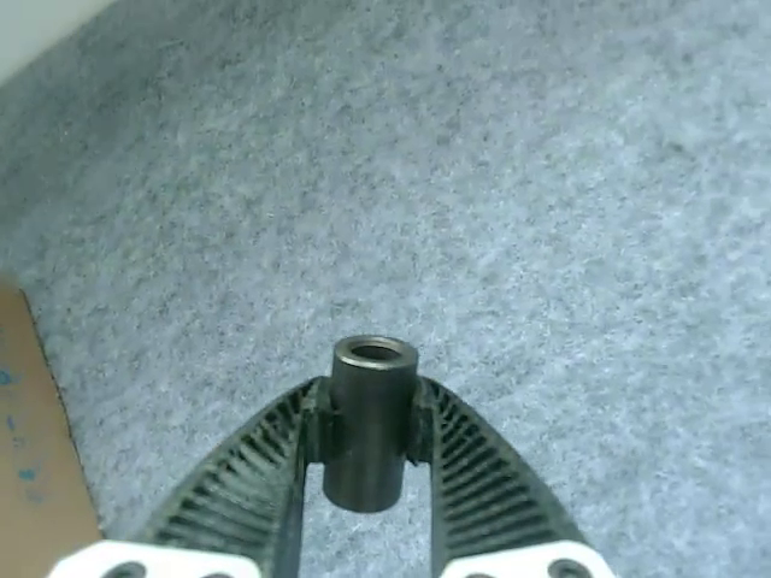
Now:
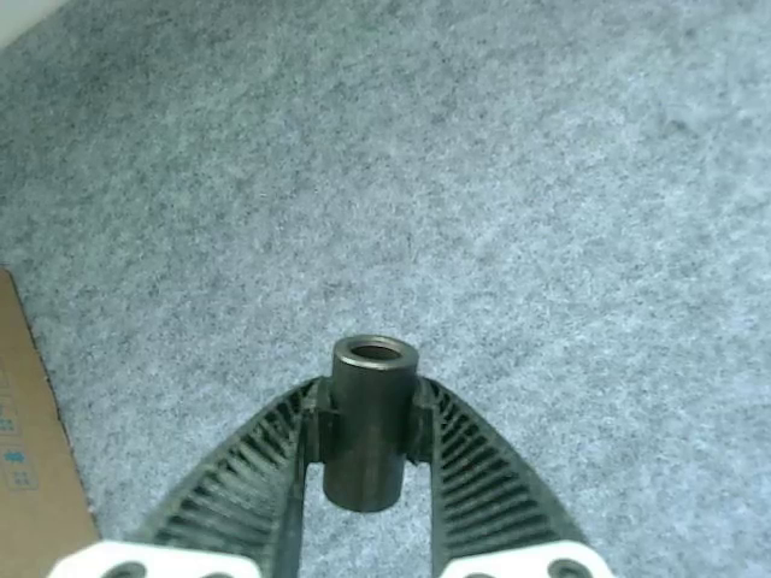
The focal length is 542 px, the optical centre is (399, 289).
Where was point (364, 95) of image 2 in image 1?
[370, 117]
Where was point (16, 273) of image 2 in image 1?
[29, 293]
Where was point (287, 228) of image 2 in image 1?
[294, 247]
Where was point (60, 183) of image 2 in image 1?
[73, 204]
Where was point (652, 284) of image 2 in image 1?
[651, 303]
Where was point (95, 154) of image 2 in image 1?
[108, 175]
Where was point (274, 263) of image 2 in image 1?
[281, 281]
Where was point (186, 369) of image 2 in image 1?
[195, 386]
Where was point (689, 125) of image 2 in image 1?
[686, 148]
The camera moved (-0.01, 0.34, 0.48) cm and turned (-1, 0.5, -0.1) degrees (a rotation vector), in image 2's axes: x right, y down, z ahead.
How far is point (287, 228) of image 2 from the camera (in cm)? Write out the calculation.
Same point in image 1: (294, 247)
Lens distortion: small
Without the rotation = (294, 247) rotated by (1, -0.5, 0.1) degrees = (289, 237)
Disparity in y = 237 - 228 = 9 px, too small to triangulate
Depth ~ 22.6 cm
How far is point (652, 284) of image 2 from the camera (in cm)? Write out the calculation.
Same point in image 1: (651, 303)
Lens distortion: small
Without the rotation = (651, 303) rotated by (1, -0.5, 0.1) degrees = (645, 294)
Disparity in y = 294 - 284 = 10 px
Pixels from centre = 294 - 289 = 5 px
Depth = (focal length * move down - pixels from centre * move ahead) / disparity = (542 * 0.34 - 5 * 0.48) / 10 = (184.28 - 2.4) / 10 = 181.88 / 10 = 18.2 cm
